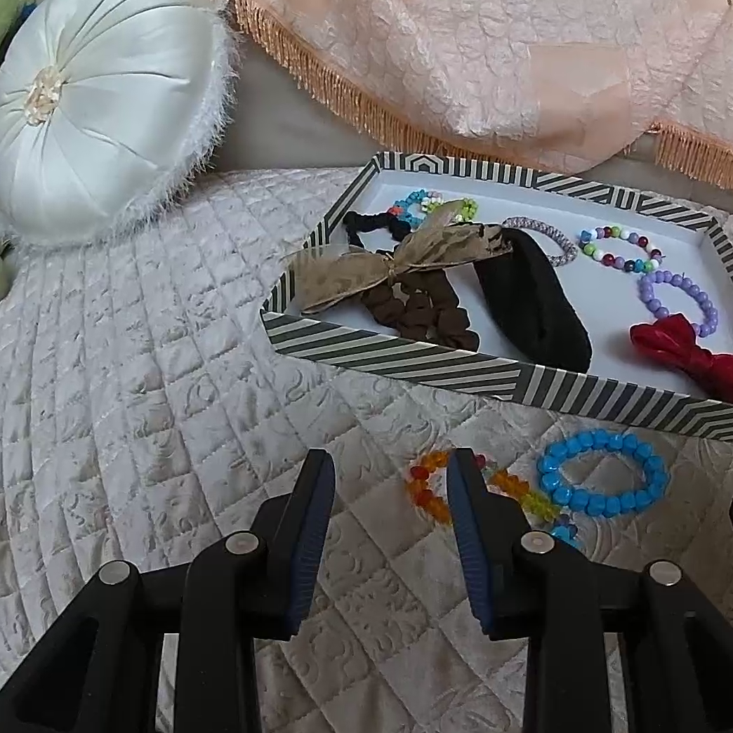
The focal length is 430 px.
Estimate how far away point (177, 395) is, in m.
0.24
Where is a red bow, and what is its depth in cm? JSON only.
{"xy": [666, 340], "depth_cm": 22.3}
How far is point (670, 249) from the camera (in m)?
0.32
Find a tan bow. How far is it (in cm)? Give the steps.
Location: (327, 276)
Endpoints: (296, 283), (486, 224)
Size in the image = sqrt((486 - 296)^2 + (283 - 224)^2) = 199 px
Actual size ≈ 11.3 cm
Distance = focal length * actual size / size in the image = 430 * 11.3 / 199 = 24.4 cm
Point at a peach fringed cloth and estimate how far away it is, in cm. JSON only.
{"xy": [538, 23], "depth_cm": 32.0}
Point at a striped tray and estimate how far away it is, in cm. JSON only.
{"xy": [304, 337], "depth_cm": 23.9}
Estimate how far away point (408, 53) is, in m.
0.33
